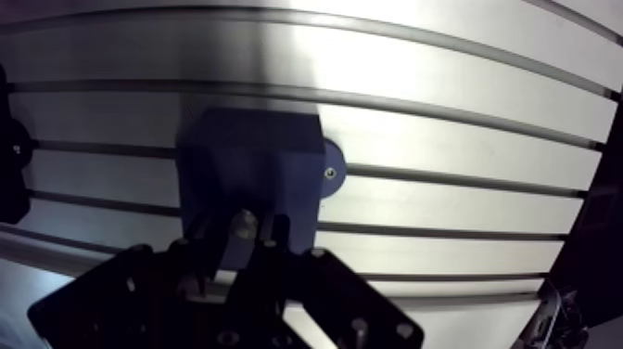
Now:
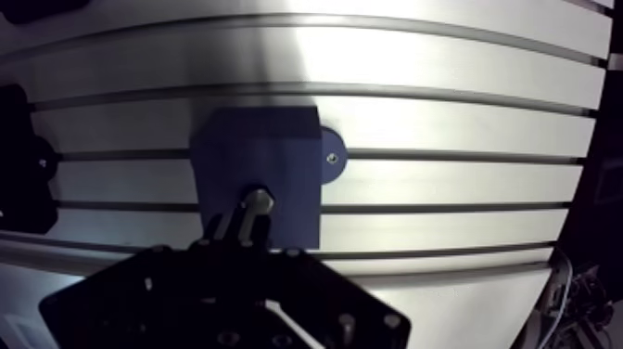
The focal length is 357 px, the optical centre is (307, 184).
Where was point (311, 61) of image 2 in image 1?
[314, 65]
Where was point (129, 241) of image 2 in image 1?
[103, 240]
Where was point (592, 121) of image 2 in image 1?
[599, 154]
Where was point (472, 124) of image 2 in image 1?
[478, 148]
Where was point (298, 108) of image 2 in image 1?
[297, 115]
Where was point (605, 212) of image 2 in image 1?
[588, 239]
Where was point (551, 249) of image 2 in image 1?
[541, 280]
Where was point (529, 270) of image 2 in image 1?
[518, 301]
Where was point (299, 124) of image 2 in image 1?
[300, 135]
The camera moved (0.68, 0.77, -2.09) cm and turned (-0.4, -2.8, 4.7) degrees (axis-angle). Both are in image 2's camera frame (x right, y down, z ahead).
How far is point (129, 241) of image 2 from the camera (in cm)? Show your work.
Match in image 1: (103, 240)
Lens distortion: too large to triangulate
Depth by eye ≈ 30.9 cm
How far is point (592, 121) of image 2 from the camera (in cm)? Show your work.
Match in image 1: (599, 154)
Lens distortion: too large to triangulate
Depth by eye ≈ 25.3 cm
